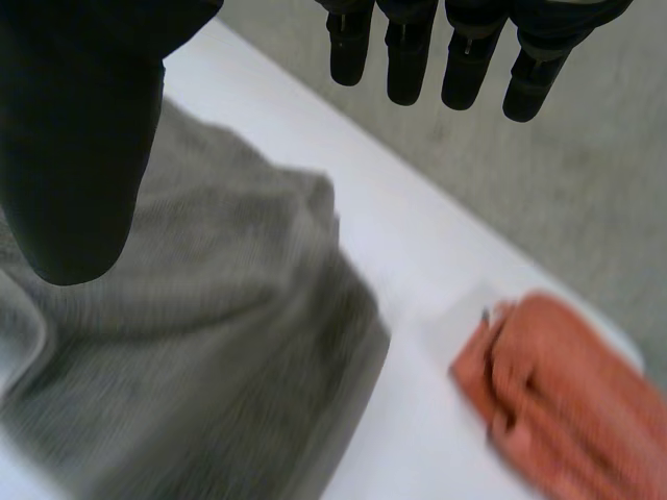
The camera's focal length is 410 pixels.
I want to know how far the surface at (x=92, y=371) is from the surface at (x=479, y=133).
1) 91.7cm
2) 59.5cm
2) 59.5cm
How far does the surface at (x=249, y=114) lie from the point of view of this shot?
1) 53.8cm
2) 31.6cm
1) 53.8cm
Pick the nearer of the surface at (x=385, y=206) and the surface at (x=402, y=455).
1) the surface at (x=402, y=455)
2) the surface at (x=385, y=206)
1) the surface at (x=402, y=455)
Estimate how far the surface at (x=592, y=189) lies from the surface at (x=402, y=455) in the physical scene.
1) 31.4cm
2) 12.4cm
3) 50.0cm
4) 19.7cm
3) 50.0cm
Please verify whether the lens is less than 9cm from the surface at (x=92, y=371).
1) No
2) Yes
1) No
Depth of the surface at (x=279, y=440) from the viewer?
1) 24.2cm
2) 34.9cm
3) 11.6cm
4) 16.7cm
1) 24.2cm
